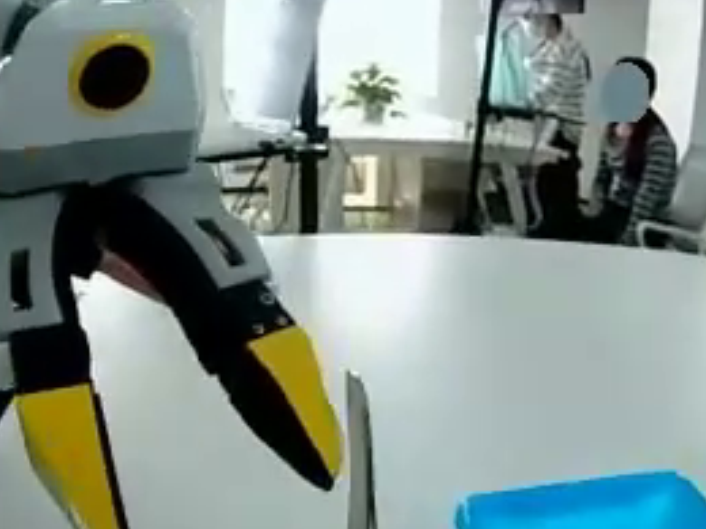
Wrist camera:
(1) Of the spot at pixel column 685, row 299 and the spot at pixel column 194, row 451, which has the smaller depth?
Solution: spot at pixel column 194, row 451
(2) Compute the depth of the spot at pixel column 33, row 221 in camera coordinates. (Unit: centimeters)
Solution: 16.6
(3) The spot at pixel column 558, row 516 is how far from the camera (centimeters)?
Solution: 21.9
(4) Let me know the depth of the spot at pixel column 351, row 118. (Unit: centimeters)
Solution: 312.1
